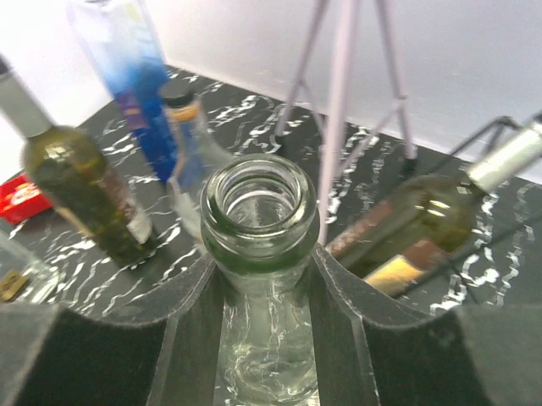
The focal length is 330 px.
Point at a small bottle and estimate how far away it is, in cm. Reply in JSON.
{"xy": [246, 215], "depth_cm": 11.5}
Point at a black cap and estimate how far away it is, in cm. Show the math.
Pixel: (178, 95)
Edges: (159, 94), (194, 94)
Span in pixels = 194 - 159 = 35 px
True span: about 2.8 cm
Depth = focal length * true span / span in pixels = 330 * 2.8 / 35 = 26.4 cm
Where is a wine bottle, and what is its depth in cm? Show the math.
Pixel: (66, 165)
Edges: (37, 186), (92, 141)
Span in pixels = sqrt((92 - 37)^2 + (186 - 141)^2) = 71 px
True span: about 6.8 cm
Depth = focal length * true span / span in pixels = 330 * 6.8 / 71 = 31.6 cm
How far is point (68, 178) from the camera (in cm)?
31.8
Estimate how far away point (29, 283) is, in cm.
45.6
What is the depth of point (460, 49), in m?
0.43
